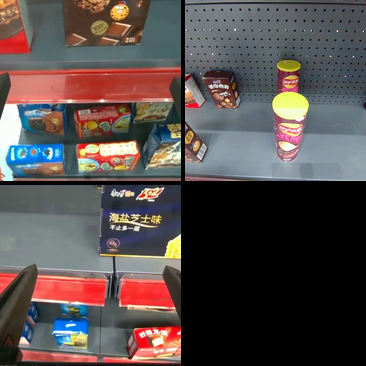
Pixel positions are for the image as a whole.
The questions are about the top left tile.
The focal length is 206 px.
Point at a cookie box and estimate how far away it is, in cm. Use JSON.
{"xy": [108, 9], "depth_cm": 20.9}
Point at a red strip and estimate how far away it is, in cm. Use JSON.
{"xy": [80, 94], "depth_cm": 23.6}
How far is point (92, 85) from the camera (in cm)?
23.2
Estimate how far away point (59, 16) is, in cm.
29.2
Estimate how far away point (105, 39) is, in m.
0.237
